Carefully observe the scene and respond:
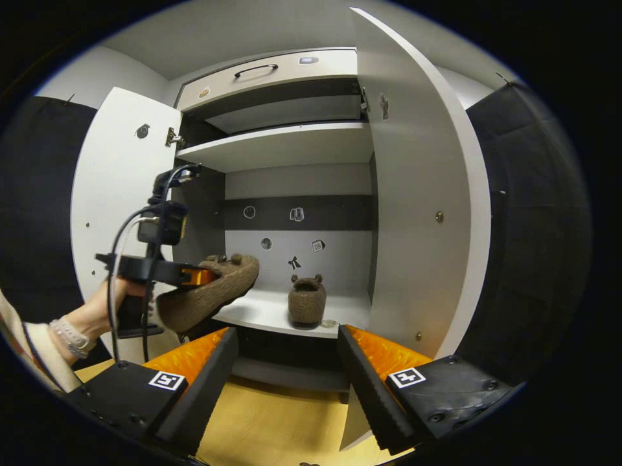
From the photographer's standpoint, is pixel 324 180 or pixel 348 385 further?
pixel 324 180

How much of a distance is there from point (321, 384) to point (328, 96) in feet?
2.739

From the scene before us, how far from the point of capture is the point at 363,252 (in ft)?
2.021

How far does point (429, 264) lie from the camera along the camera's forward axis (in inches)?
5.41

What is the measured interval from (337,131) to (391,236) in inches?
10.71

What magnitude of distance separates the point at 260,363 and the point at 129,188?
0.595 metres

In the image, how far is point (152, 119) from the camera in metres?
0.312

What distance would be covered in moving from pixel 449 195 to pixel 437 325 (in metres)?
0.094

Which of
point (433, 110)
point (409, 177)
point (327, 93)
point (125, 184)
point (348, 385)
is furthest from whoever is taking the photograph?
point (327, 93)

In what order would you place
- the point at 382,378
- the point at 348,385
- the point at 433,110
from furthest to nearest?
the point at 348,385, the point at 433,110, the point at 382,378

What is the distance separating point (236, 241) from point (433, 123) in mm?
696

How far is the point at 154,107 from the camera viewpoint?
0.993 feet

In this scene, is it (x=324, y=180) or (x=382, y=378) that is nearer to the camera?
(x=382, y=378)

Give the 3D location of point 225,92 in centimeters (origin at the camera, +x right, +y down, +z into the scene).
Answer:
(-19.9, -41.4, 37.5)

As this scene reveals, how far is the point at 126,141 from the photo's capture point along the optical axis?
26.0 centimetres

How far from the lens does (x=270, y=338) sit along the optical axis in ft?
1.939

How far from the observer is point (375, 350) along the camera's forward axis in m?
0.101

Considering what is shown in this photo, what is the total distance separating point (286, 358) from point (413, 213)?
547 millimetres

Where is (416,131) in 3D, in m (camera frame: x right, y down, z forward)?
(0.090, -0.095, 0.134)

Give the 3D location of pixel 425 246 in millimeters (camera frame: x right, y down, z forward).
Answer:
(93, 11, 148)

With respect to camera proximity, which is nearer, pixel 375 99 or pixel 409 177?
pixel 409 177

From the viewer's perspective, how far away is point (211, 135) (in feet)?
1.868

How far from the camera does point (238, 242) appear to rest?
0.691 meters
